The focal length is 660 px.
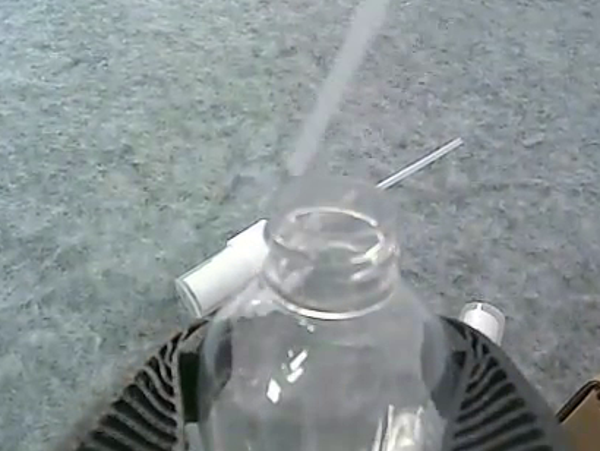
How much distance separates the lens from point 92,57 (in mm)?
310

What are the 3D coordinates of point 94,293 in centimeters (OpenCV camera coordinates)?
(-7.3, 2.4, 24.5)

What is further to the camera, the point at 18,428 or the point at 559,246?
the point at 559,246

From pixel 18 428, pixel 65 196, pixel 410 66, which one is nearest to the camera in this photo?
pixel 18 428

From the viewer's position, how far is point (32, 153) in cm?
27.7

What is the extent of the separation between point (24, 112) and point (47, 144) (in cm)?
2.1

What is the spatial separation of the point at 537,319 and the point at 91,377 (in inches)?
6.35

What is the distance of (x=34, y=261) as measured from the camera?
0.25 m

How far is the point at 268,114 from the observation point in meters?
0.30

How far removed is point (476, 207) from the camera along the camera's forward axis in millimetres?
277

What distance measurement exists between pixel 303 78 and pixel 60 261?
13.6cm

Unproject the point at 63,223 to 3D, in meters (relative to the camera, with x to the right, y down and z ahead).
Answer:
(-0.089, -0.001, 0.259)

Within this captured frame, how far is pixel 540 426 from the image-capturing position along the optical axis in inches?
3.54

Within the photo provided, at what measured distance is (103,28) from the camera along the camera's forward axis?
32.2 centimetres

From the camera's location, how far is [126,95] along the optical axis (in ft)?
0.98

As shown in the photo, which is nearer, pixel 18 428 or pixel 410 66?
pixel 18 428

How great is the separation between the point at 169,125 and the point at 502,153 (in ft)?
0.49

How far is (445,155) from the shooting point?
0.29m

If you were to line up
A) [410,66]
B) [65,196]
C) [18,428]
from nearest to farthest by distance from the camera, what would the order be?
[18,428] → [65,196] → [410,66]

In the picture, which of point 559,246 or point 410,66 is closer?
point 559,246

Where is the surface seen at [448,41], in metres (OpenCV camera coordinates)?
(0.077, -0.096, 0.335)

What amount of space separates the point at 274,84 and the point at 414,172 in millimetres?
80

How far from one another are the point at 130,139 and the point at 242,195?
55mm
